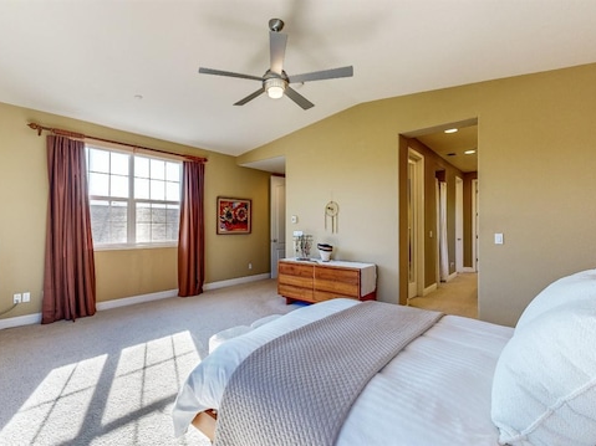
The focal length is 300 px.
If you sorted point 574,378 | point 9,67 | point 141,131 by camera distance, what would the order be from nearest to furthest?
point 574,378
point 9,67
point 141,131

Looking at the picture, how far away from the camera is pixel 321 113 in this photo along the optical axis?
452 centimetres

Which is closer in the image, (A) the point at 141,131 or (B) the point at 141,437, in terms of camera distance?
(B) the point at 141,437

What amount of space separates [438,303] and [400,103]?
2922mm

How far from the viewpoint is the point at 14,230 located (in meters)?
3.30

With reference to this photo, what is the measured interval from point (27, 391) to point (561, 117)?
5.13 m

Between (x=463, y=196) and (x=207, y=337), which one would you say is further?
(x=463, y=196)

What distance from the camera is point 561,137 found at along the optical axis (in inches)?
124

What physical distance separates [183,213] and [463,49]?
4.22 m

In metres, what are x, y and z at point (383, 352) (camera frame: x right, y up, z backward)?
(0.39, -0.60, -1.44)

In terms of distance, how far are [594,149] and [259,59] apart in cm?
323

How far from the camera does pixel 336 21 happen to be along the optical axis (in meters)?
2.53

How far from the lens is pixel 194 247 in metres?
5.00

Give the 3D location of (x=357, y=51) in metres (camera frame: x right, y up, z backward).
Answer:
(0.55, 1.63, -2.94)

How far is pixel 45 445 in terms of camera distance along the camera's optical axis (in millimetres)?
1561

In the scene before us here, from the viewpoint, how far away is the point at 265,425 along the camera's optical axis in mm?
1062

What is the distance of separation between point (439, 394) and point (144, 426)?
169 centimetres

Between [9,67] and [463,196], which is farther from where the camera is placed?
[463,196]

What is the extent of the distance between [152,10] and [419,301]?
16.0ft

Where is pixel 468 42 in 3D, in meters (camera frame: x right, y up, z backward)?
(1.46, 1.57, -2.78)

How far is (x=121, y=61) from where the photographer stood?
2.76 meters

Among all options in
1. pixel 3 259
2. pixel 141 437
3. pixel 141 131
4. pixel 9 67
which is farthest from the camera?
pixel 141 131

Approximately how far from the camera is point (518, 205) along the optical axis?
11.0 ft
